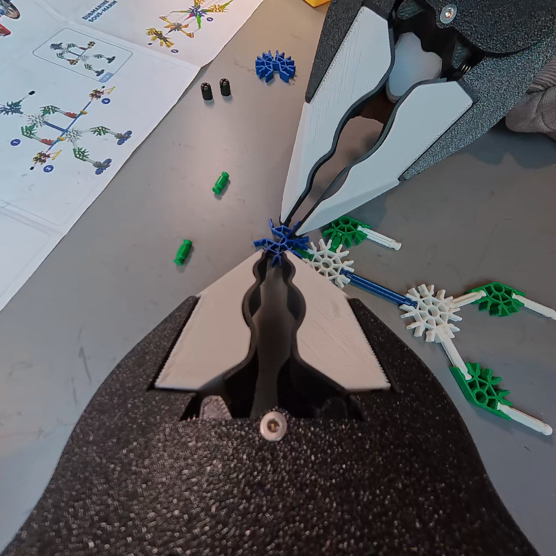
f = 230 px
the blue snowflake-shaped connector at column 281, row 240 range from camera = 15.9 centimeters
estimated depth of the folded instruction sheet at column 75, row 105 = 19.5 centimeters
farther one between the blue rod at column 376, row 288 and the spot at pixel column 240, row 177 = the spot at pixel column 240, row 177
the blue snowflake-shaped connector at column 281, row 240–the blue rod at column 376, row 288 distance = 7.2 centimeters
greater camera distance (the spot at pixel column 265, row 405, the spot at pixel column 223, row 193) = the spot at pixel column 223, row 193
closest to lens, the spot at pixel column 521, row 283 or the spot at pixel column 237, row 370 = the spot at pixel column 237, row 370
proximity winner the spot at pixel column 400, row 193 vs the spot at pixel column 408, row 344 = the spot at pixel column 408, row 344
